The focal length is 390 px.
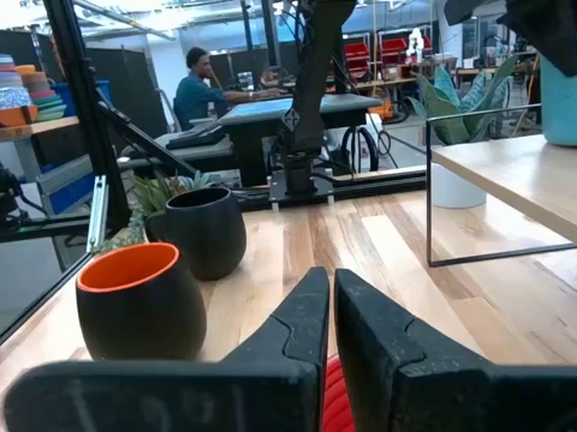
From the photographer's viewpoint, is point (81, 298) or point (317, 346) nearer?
point (317, 346)

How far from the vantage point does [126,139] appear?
732 millimetres

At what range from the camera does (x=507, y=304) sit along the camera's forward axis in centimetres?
38.8

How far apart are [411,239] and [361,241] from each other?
2.82 inches

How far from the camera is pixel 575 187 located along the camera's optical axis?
0.28 metres

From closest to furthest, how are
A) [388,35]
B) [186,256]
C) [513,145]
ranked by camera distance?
[513,145], [186,256], [388,35]

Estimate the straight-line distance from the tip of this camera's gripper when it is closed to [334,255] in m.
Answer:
0.44

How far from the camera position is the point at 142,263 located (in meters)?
0.37

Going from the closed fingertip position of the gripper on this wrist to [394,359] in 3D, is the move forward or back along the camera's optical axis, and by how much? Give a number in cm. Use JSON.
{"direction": "back", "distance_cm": 5.1}

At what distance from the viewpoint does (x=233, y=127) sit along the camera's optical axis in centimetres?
109.0

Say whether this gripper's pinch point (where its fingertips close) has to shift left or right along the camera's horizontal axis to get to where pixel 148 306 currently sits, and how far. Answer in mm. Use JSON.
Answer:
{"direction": "left", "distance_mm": 122}

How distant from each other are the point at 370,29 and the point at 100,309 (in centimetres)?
449.9

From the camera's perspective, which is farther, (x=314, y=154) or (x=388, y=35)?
(x=388, y=35)

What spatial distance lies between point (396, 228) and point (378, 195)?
16.9 cm

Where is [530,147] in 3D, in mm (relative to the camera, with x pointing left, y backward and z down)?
(-249, -394, -71)

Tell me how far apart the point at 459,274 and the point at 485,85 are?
0.34 metres

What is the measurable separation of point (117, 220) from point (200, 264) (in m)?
0.36

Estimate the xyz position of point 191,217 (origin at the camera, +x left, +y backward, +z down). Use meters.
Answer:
(0.116, -0.471, 0.002)

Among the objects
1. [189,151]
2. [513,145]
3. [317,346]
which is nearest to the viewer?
[317,346]

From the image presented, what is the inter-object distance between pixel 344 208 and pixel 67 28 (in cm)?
54.8

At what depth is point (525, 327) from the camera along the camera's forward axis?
13.88 inches

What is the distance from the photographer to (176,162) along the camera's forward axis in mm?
739

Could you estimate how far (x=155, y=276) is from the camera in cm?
30.8

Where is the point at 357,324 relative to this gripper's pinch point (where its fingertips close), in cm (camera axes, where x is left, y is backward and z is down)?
(-0.2, 3.4, 0.2)

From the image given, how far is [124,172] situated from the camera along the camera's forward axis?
2.662ft

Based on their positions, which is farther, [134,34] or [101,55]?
[134,34]

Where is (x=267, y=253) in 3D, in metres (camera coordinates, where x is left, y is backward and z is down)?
(0.031, -0.577, 0.056)
